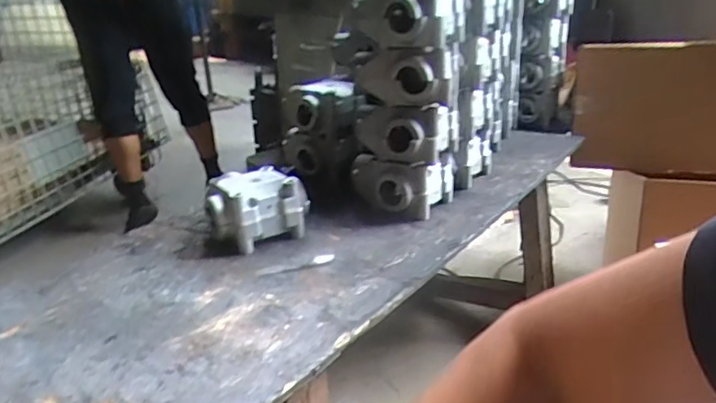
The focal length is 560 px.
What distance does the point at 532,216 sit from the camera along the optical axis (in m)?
1.283

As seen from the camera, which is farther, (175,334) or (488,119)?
(488,119)

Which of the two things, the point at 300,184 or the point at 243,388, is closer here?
the point at 243,388

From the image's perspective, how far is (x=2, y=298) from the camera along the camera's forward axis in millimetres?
676

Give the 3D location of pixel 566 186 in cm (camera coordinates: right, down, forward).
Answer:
(89.2, -6.4, 238.2)

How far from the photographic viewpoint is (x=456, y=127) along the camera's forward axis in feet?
2.952

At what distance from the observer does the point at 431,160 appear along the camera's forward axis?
0.848m

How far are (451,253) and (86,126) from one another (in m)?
1.489

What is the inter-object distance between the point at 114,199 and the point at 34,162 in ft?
1.633

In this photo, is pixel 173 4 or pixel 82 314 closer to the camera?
pixel 82 314

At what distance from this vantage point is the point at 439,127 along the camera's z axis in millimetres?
844

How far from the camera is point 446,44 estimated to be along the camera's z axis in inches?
31.82

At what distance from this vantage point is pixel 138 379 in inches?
20.58

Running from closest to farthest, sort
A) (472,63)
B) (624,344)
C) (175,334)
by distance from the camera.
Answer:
(624,344) → (175,334) → (472,63)

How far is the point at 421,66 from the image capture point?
2.508ft

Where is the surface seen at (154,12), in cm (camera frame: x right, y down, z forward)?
(-55.0, -51.3, 151.0)

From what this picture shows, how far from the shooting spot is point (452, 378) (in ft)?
1.055

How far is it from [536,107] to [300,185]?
2.595 ft

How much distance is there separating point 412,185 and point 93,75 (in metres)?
1.287

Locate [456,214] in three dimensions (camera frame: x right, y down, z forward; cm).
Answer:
(15.6, 2.0, 88.7)

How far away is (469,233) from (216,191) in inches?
14.50

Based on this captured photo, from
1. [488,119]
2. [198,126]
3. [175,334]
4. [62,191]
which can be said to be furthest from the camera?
[198,126]

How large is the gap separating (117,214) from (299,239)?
1.476m
